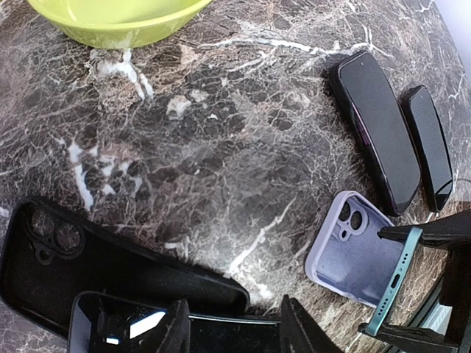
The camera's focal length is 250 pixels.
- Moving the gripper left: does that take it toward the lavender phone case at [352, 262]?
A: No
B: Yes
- A
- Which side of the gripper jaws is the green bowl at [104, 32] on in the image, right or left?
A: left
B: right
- A
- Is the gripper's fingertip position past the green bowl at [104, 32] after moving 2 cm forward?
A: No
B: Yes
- A
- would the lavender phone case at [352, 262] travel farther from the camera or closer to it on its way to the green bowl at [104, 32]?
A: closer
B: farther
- A
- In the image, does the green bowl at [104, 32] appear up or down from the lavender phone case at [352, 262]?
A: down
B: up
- B
